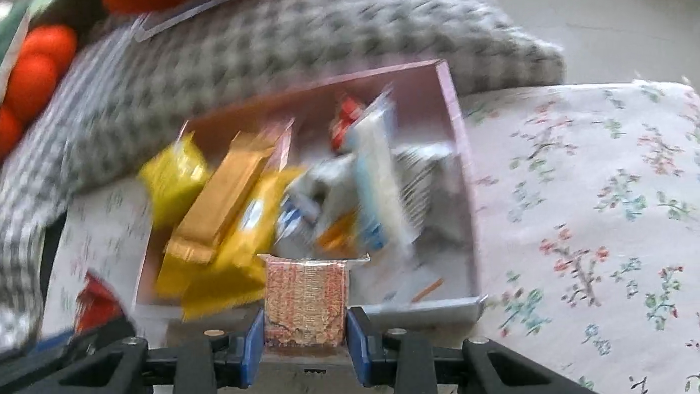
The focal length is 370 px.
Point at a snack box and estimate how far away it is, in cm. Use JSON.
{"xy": [429, 116], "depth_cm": 29.4}
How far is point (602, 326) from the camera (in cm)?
17.9
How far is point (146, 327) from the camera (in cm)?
31.1
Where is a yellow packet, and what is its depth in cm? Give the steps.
Position in the image: (175, 177)
Opposite edges: (149, 195), (208, 166)
Size in pixels = √((208 − 149)² + (195 − 166)²) = 66 px
Real size ≈ 5.2 cm
Depth = focal length × real size ÷ size in pixels = 370 × 5.2 ÷ 66 = 29.2 cm
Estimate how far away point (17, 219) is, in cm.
39.1
